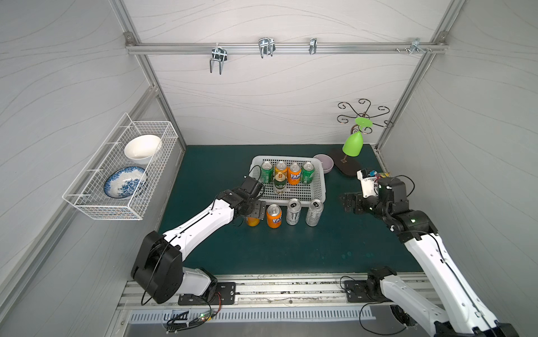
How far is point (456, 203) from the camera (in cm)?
76.0
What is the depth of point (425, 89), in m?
0.924
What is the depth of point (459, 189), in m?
0.744
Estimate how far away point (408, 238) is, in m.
0.489
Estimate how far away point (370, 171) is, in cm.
64.8
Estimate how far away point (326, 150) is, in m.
1.268
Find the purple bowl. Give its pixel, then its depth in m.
(327, 162), 1.121 m
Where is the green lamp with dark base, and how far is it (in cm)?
(347, 162), 115.4 cm
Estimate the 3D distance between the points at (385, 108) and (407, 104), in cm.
18.9
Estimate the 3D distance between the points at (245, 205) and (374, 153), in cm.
94.8
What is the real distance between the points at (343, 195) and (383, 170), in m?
0.620
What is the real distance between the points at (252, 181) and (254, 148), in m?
0.605
